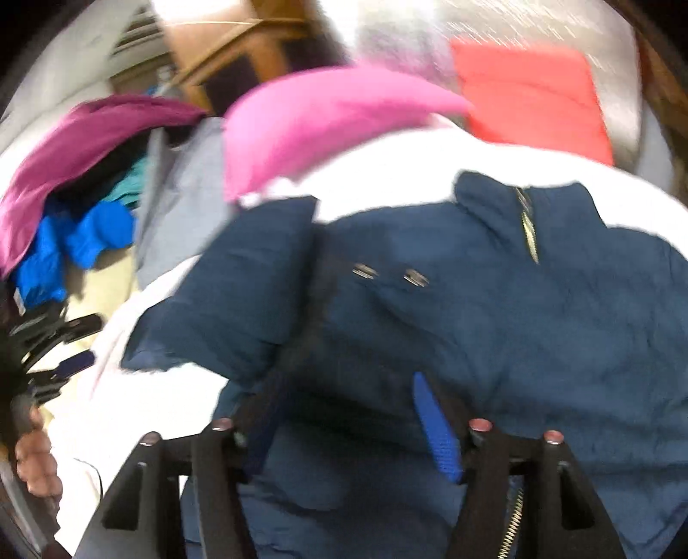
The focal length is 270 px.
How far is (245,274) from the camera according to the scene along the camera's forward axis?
0.18 metres

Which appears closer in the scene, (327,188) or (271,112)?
(271,112)

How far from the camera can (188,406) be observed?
0.20 metres

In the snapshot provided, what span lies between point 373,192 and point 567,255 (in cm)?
29.0

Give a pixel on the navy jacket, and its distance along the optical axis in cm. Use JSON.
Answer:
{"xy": [473, 309], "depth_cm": 16.5}

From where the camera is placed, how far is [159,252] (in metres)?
0.42

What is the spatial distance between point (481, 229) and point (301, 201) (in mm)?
169

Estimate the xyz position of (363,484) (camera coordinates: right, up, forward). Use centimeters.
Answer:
(0.8, -10.4, 12.6)

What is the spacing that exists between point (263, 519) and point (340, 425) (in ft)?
0.27

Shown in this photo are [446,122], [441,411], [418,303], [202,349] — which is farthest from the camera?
[446,122]

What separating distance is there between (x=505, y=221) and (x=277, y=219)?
7.94 inches

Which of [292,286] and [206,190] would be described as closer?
[292,286]

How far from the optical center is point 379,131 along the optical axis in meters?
0.36

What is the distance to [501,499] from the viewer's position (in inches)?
1.66

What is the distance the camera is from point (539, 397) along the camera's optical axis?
0.12m

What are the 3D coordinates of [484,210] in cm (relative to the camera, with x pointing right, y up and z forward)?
(12.8, 8.8, 21.5)

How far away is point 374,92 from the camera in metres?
0.28

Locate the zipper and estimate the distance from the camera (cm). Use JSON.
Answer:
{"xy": [529, 228], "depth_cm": 19.2}

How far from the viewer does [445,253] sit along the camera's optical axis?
0.21 metres
